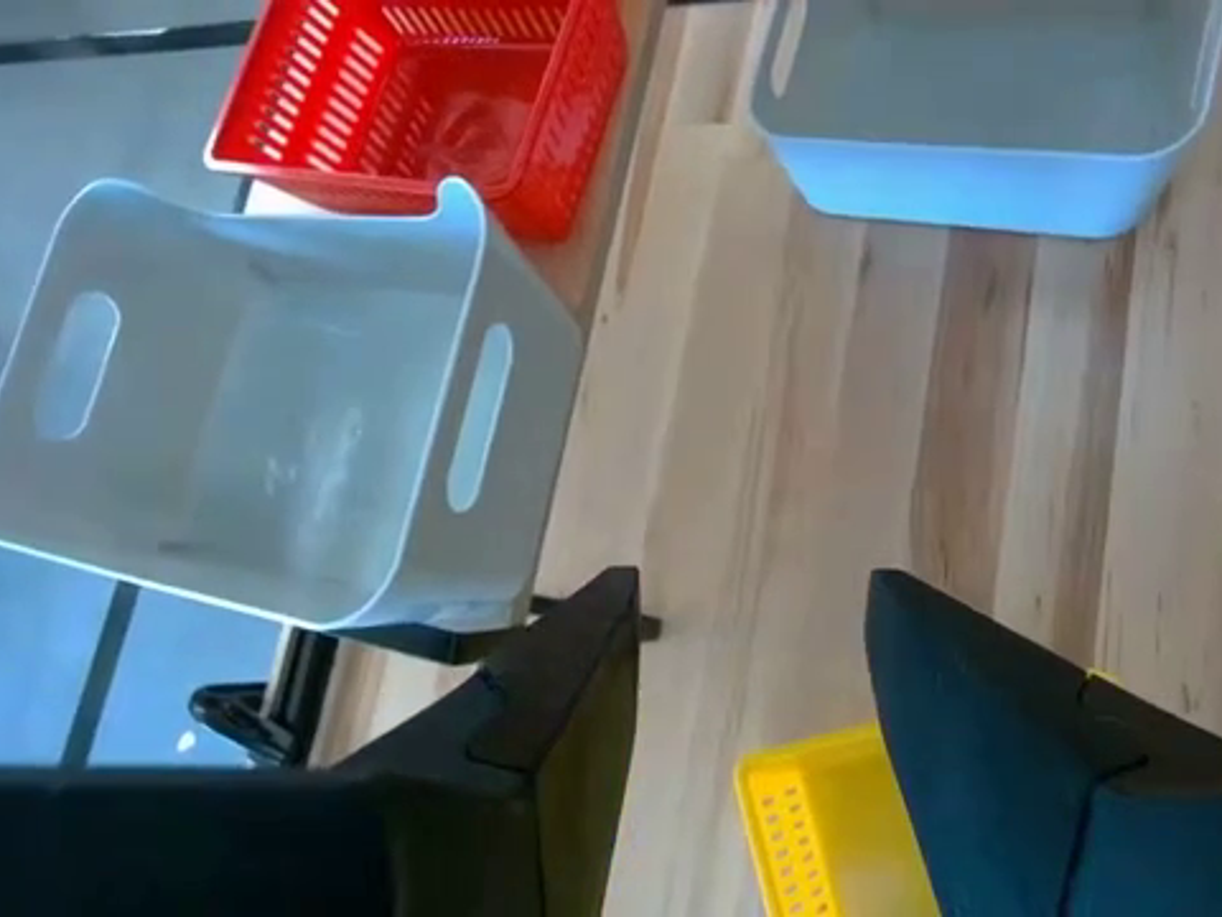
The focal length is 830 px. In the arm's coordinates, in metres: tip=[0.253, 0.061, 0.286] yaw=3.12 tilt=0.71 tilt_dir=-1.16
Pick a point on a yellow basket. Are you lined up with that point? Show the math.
Yellow basket: at (821, 798)
Spot straight below the gripper: (939, 677)
Offset right in the picture ≈ -0.058 m
Offset up in the picture ≈ -0.054 m
Picture right, in the arm's axes = (cos(yaw), sin(yaw)) = (cos(3.12), sin(3.12)) = (-1.000, 0.022)
Picture up, in the arm's axes = (-sin(yaw), cos(yaw)) = (-0.022, -1.000)
Move = offset right * picture right + offset up * picture up = -0.058 * (-1.000, 0.022) + (-0.054) * (-0.022, -1.000) = (0.059, 0.053) m
Goal = tip + move = (0.253, 0.061) + (0.059, 0.053) = (0.312, 0.114) m
Distance to move = sqrt(0.059^2 + 0.053^2) = 0.079 m
Lined up (within 0.02 m)? 0.079 >= 0.02, so no
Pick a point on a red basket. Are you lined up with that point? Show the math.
Red basket: at (395, 92)
Spot straight below the gripper: (939, 677)
Offset right in the picture ≈ -0.218 m
Offset up in the picture ≈ 0.267 m
Picture right, in the arm's axes = (cos(yaw), sin(yaw)) = (cos(3.12), sin(3.12)) = (-1.000, 0.022)
Picture up, in the arm's axes = (-sin(yaw), cos(yaw)) = (-0.022, -1.000)
Move = offset right * picture right + offset up * picture up = -0.218 * (-1.000, 0.022) + 0.267 * (-0.022, -1.000) = (0.212, -0.272) m
Goal = tip + move = (0.253, 0.061) + (0.212, -0.272) = (0.465, -0.211) m
Distance to move = sqrt(0.212^2 + (-0.272)^2) = 0.345 m
Lined up (within 0.02 m)? 0.345 >= 0.02, so no
